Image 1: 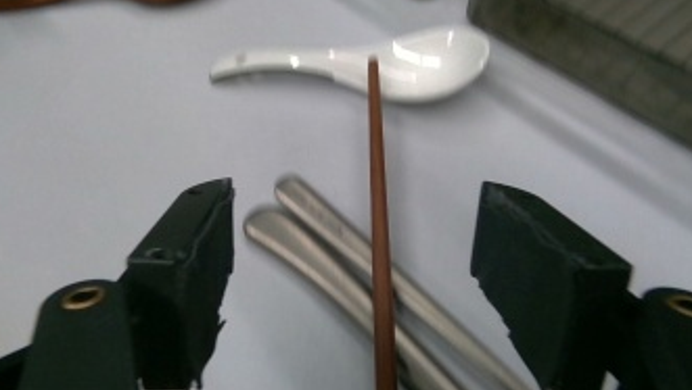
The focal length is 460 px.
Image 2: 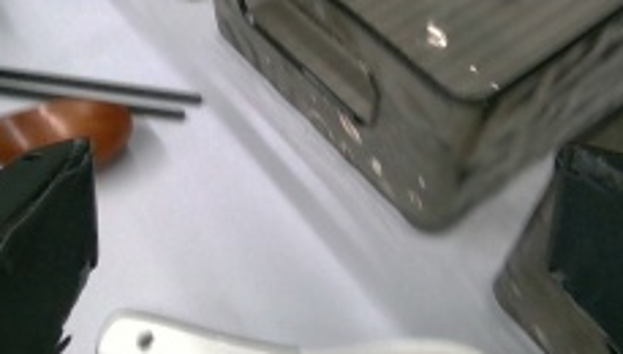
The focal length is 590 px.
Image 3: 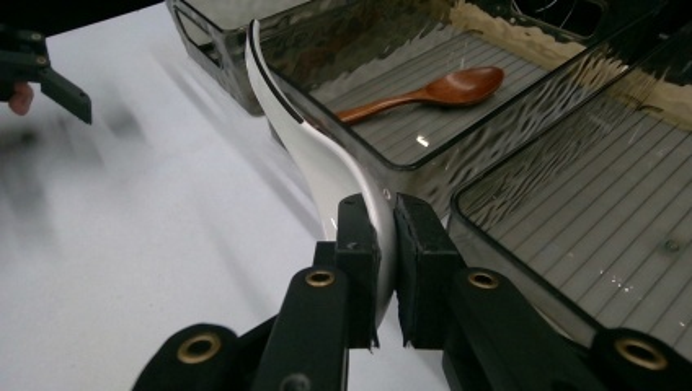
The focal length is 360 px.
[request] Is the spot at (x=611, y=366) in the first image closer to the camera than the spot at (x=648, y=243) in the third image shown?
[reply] yes
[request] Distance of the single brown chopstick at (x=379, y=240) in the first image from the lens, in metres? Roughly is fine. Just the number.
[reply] 0.16
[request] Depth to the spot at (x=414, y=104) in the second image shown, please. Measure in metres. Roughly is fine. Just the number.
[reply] 0.18
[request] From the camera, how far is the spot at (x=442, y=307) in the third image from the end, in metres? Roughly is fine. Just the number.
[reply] 0.16
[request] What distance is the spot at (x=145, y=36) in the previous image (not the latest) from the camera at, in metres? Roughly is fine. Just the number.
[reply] 0.29
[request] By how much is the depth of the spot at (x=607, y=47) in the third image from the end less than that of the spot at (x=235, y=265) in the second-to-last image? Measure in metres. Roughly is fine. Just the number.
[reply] 0.03
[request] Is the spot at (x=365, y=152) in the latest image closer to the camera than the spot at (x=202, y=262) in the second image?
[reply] yes
